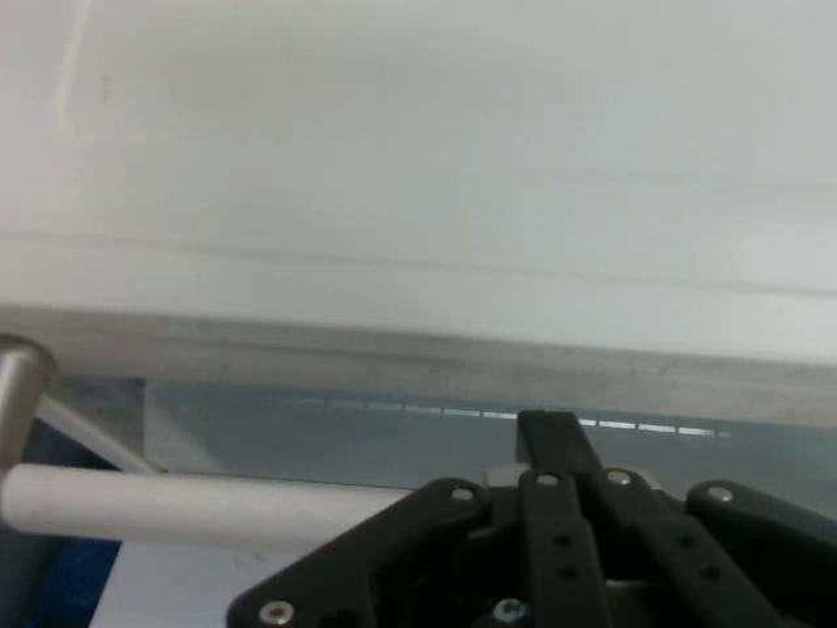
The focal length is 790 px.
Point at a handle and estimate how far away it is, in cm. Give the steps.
Location: (198, 504)
Edges: (200, 543), (205, 476)
Apparent size = sqrt((205 - 200)^2 + (543 - 476)^2) = 67 px
Actual size: about 1.8 cm
Distance from the camera = focal length * actual size / apparent size = 790 * 1.8 / 67 = 21.2 cm
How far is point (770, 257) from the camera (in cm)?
23.4
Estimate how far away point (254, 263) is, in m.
0.233
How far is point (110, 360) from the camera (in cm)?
24.6
